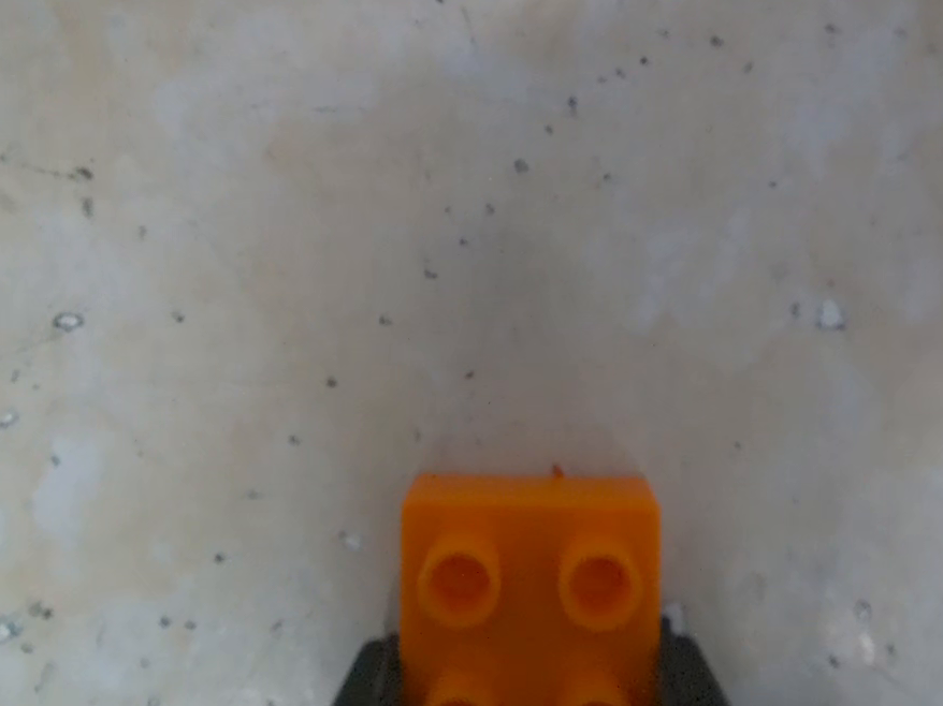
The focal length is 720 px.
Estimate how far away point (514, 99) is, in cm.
8.4
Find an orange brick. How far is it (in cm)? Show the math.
Position in the image: (527, 627)
Edge pixels: (403, 700), (652, 700)
Apparent span = 652 - 403 = 249 px
Physical span: about 2.7 cm
Depth = focal length * physical span / apparent span = 720 * 2.7 / 249 = 7.8 cm
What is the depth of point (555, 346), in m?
0.086
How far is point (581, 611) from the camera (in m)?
0.077
